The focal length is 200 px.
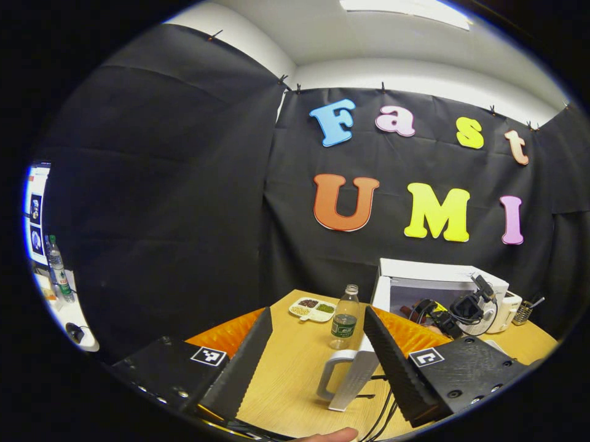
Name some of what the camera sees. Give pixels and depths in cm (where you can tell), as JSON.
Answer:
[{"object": "bottle", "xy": [343, 316], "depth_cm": 39.8}, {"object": "open door", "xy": [357, 374]}]

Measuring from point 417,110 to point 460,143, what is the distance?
12.83 inches

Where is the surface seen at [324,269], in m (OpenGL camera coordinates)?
(0.130, -0.252, -0.870)

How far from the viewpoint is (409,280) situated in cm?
40.6

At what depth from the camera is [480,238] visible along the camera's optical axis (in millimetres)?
608

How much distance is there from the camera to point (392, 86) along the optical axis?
0.849 meters

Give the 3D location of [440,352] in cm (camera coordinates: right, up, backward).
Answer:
(6.4, -7.1, -5.2)

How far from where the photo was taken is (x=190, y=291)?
0.694 meters

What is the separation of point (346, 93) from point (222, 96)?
0.733 meters

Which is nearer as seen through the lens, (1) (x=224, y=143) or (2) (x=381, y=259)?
(2) (x=381, y=259)

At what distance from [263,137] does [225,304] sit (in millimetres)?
925

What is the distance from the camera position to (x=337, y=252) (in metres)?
0.861

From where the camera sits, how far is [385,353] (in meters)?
0.080

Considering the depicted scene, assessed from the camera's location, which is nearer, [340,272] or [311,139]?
[340,272]

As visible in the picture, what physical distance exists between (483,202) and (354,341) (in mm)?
915

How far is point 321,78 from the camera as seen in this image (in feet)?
3.365

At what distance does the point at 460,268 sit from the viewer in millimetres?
482

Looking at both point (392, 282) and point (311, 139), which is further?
point (311, 139)
